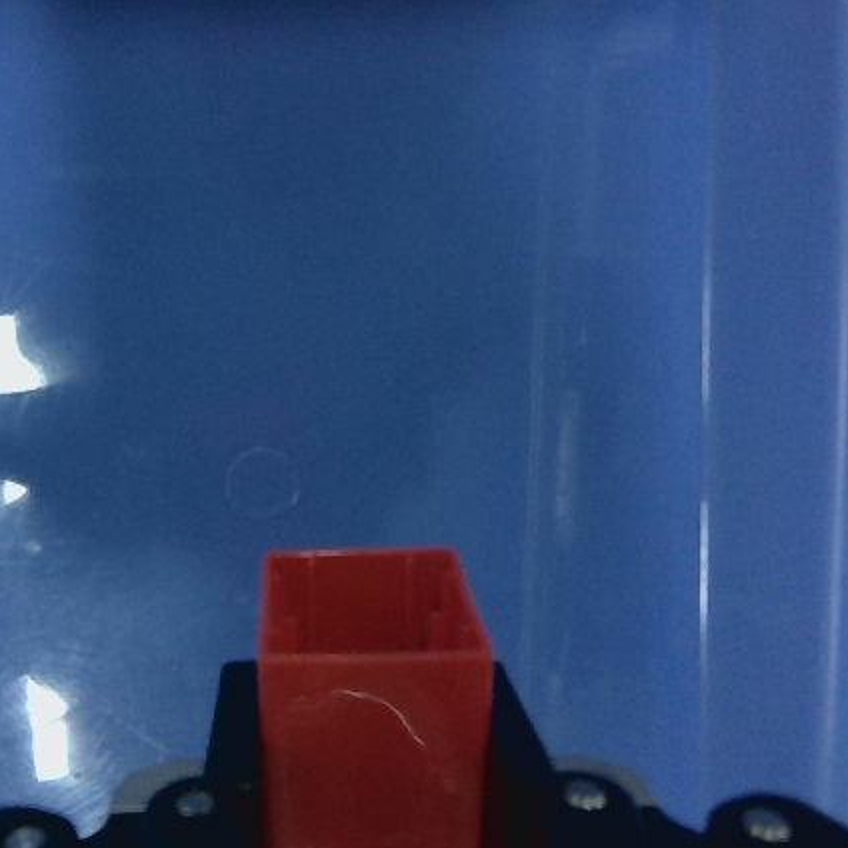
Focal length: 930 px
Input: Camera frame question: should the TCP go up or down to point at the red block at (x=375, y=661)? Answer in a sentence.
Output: The gripper, to aim squarely at the red block at (x=375, y=661), must move in the image up.
